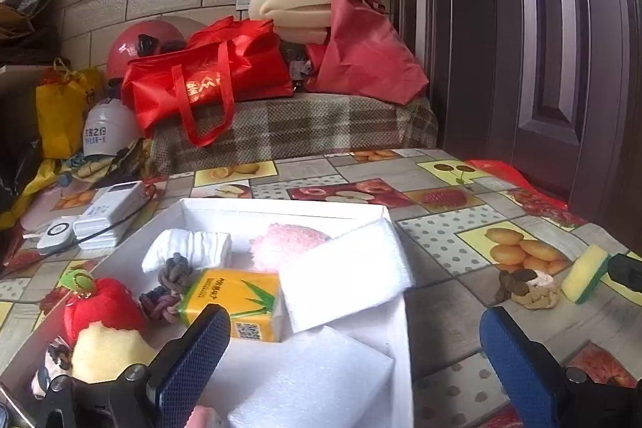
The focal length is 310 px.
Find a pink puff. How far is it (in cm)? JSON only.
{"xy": [288, 242], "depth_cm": 24.9}
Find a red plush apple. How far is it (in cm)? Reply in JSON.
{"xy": [103, 305], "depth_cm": 15.2}
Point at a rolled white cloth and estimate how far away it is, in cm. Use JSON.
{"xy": [188, 247], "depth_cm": 24.9}
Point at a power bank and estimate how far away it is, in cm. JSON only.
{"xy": [108, 212], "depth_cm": 30.2}
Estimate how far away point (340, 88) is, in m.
0.721
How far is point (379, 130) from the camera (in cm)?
74.6
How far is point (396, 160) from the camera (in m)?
0.615
